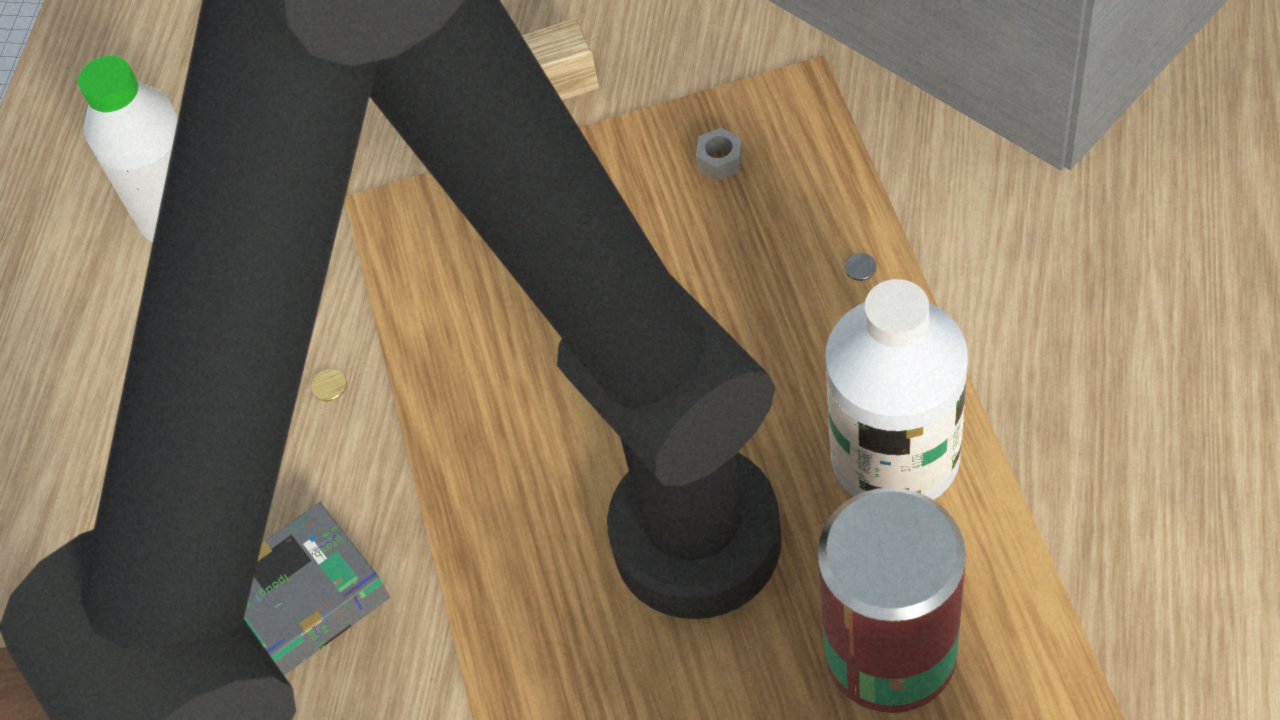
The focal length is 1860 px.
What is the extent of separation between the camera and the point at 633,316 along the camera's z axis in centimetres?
72.9

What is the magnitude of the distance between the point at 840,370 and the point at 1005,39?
0.246 metres

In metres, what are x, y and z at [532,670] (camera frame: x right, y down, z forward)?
(-0.055, 0.159, 0.954)

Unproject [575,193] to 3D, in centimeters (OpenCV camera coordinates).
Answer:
(-2.3, -5.8, 64.9)

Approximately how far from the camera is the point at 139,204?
109.1 cm

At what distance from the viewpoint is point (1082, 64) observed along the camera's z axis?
3.292ft

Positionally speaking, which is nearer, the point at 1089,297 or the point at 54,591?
the point at 54,591

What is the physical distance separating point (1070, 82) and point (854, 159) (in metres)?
0.141

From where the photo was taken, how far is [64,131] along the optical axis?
1184mm

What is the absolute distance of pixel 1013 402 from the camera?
39.62 inches

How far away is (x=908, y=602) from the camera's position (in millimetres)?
819

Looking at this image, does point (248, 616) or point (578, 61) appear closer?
point (248, 616)

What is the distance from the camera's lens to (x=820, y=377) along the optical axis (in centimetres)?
102.5

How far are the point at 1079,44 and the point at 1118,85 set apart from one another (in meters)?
0.084

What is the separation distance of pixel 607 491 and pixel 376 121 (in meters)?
0.307

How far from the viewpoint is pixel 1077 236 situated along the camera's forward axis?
3.469 feet

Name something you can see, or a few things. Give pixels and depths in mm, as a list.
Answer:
- can (891, 598): 821 mm
- nut (716, 144): 1110 mm

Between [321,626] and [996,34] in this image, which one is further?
[996,34]
